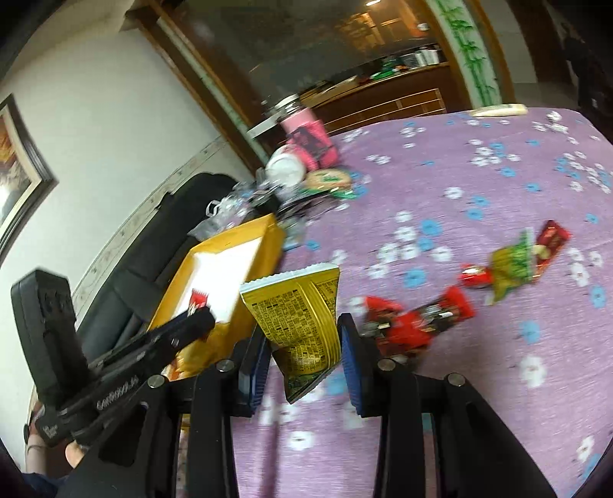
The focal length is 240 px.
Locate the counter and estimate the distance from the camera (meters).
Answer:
(478, 383), 0.115 meters

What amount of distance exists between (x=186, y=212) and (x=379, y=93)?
47.55 inches

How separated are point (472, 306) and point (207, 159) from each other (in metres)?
1.858

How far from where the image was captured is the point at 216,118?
1357mm

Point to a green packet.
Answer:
(513, 264)

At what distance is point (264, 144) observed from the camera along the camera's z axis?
1372 millimetres

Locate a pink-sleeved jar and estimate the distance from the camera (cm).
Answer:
(306, 134), 43.1 cm

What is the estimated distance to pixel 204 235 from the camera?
3.467 ft

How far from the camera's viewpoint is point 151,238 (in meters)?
1.097

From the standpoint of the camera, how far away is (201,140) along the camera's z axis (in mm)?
1527

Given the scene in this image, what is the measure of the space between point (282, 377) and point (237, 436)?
8.0cm

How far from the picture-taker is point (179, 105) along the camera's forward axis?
1342 mm

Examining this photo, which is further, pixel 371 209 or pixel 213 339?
pixel 371 209

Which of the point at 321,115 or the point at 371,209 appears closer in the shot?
the point at 371,209

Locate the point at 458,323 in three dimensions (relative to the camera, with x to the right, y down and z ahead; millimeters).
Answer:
(123, 52, 155)

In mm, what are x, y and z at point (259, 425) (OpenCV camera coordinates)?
(-42, 154, 174)

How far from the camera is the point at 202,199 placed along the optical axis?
1309 millimetres

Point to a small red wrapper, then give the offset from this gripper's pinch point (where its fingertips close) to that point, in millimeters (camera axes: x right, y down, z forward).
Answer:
(198, 298), offset (-86, -5, 42)

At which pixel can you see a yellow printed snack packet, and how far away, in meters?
(302, 326), 0.105 meters

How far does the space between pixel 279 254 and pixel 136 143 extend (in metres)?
1.562

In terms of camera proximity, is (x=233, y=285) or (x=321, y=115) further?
(x=321, y=115)

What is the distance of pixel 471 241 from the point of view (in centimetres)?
19.6
